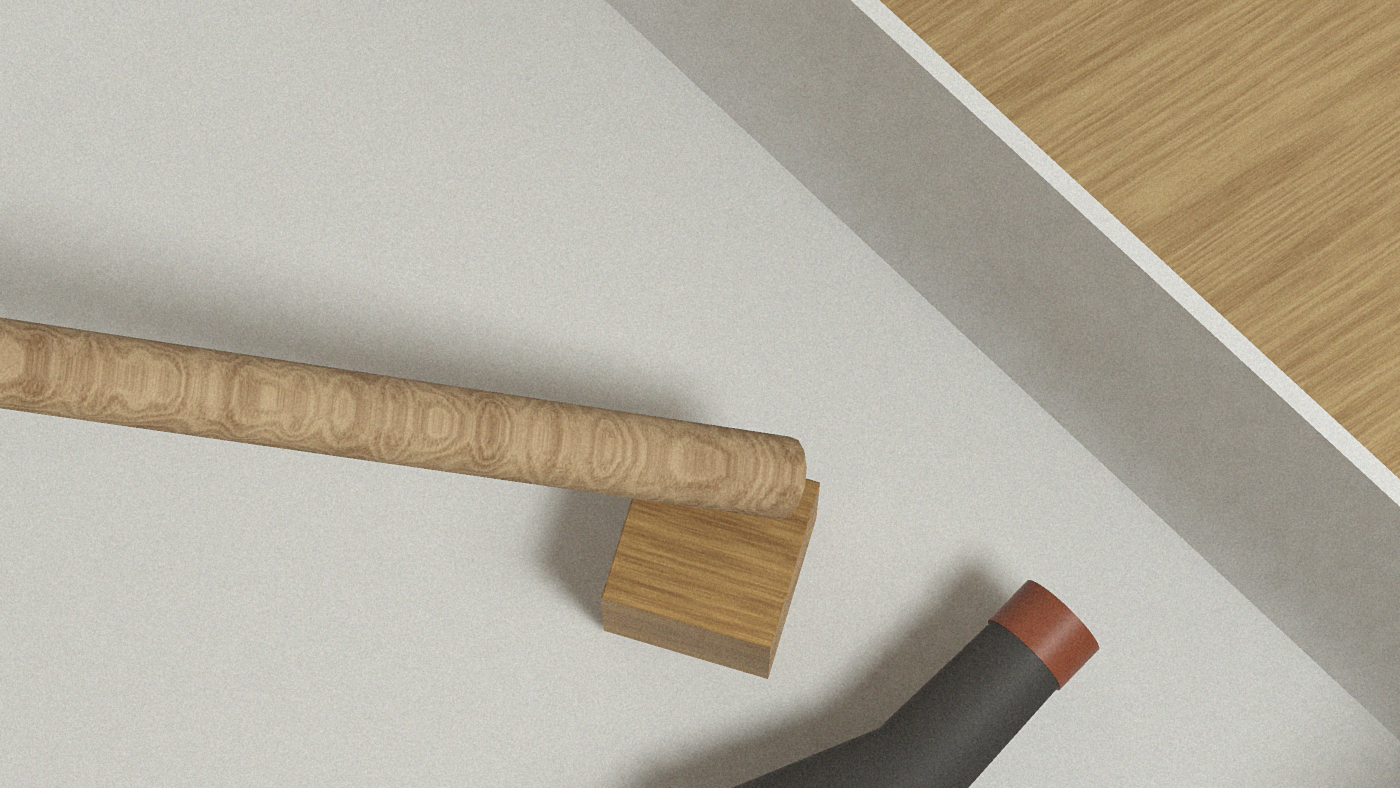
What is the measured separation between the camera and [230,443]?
1614mm

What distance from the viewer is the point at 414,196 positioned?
163.2 cm

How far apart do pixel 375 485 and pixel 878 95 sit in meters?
0.232

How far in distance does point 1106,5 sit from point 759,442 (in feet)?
0.699

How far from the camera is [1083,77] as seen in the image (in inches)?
64.74

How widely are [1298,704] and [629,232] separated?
0.836ft

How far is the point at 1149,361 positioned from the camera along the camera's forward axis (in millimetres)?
1472

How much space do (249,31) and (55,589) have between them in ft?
0.619

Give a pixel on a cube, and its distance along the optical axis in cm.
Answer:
(708, 580), 155.0 cm

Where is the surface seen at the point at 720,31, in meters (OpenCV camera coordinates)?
(0.006, -0.109, 1.561)

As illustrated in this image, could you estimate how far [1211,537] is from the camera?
5.173 feet

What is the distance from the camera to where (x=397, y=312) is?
5.326 ft

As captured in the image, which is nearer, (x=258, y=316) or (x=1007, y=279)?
(x=1007, y=279)

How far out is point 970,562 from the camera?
1.605 metres

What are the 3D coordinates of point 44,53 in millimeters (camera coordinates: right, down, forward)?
(-208, -108, 1643)

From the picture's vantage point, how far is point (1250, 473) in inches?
58.33

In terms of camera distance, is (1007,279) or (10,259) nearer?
(1007,279)
